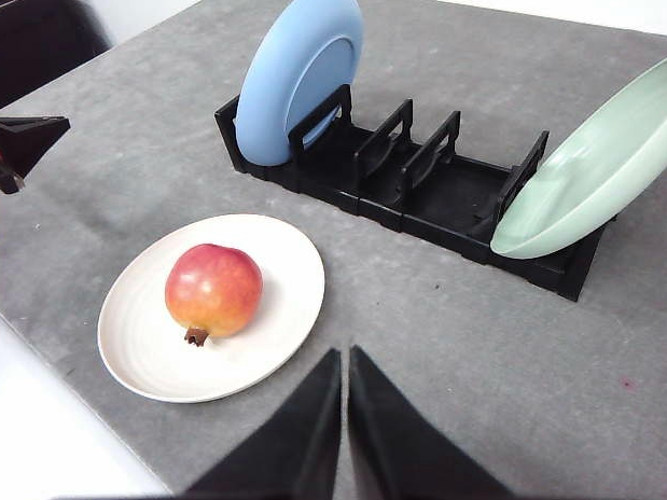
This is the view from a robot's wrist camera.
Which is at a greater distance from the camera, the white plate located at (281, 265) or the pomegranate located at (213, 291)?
It's the white plate.

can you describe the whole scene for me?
a red and yellow pomegranate sits on a white plate on a grey table. behind it is a black dish rack with a blue plate at the left end and a pale green dish leaning at the right end. dark gripper fingers poke in at the bottom, and another dark object pokes in at the left edge.

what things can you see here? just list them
pomegranate, white plate, blue plate, pale green dish, black rack, grey table, dark gripper

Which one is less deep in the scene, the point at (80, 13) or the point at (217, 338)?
Looks like the point at (217, 338).

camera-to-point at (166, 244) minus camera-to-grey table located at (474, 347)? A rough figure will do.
About 4 inches.

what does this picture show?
a grey tabletop with a pomegranate on a white plate, next to a black rack holding a blue plate and a pale green dish.

